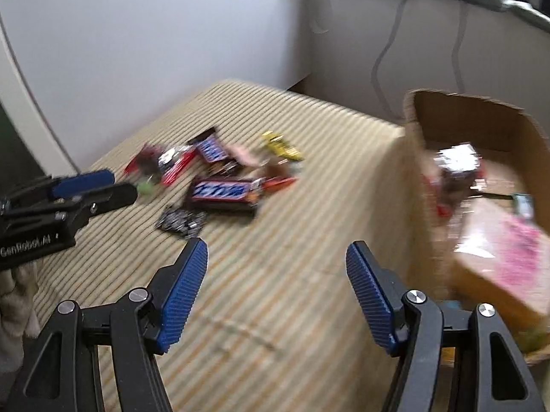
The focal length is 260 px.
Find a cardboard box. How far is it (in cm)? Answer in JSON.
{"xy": [491, 129], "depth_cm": 23.2}
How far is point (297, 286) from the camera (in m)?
0.183
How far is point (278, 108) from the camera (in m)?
0.354
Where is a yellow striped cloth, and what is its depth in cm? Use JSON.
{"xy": [276, 370], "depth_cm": 13.8}
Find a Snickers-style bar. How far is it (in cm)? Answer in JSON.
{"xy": [229, 194], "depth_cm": 23.2}
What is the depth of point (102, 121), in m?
0.328
